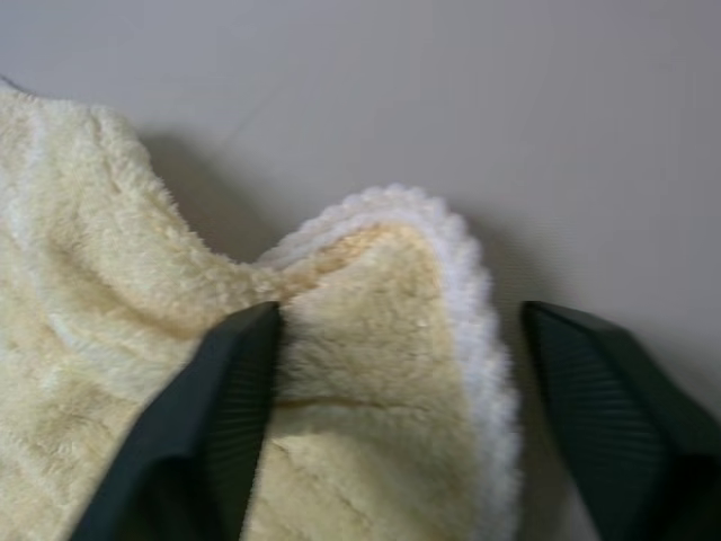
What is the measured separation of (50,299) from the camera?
0.362 ft

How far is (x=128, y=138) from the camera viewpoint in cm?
11.7

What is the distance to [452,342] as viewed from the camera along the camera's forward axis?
90mm

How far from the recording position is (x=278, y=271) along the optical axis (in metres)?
0.106

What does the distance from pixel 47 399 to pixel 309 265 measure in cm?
8.6

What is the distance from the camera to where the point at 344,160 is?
13.2cm

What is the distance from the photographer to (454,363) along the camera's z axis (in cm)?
8.9

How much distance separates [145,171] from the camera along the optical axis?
0.364ft

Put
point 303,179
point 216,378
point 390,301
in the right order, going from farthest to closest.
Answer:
1. point 303,179
2. point 390,301
3. point 216,378

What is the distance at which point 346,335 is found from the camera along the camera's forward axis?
92mm

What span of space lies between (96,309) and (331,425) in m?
0.064

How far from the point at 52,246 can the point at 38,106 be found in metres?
0.047

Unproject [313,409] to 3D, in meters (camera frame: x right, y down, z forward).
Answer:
(-0.008, 0.029, 0.091)

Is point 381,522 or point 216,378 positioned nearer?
point 216,378

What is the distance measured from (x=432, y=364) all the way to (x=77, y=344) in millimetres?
86

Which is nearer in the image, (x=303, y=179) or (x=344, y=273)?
(x=344, y=273)

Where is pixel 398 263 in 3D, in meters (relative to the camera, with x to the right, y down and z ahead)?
(0.009, -0.002, 0.095)

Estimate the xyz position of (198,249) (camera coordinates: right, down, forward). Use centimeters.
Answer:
(-3.6, -0.5, 10.2)

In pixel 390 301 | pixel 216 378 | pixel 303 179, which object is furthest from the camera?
pixel 303 179

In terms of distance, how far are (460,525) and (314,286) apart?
2.27 inches

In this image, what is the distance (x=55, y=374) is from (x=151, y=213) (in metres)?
0.056

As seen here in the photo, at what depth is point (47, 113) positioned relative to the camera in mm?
128
